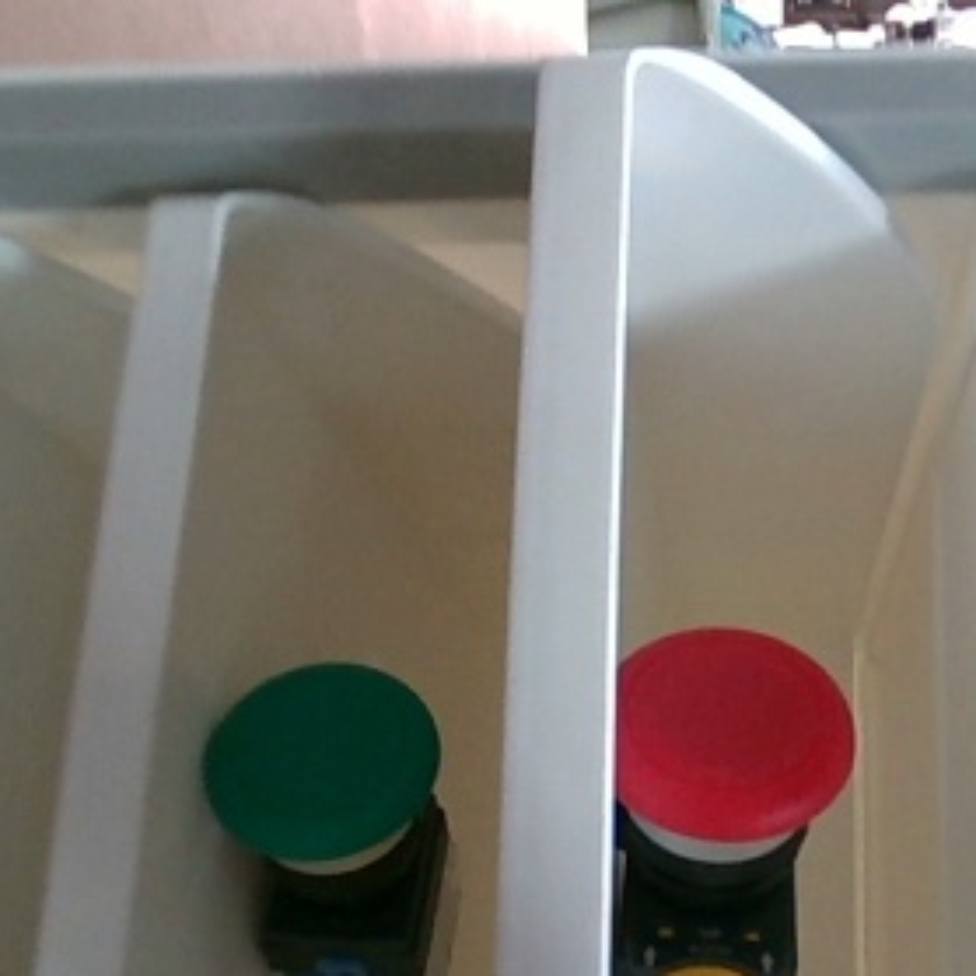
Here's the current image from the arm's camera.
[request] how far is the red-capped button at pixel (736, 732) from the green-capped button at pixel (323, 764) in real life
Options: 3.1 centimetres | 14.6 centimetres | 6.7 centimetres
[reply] 6.7 centimetres
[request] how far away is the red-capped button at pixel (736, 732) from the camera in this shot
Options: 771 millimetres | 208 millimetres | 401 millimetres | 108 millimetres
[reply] 208 millimetres
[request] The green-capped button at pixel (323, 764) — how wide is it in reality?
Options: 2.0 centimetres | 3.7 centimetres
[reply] 3.7 centimetres
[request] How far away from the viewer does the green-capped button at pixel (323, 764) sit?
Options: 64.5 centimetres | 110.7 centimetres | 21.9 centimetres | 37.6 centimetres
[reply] 21.9 centimetres
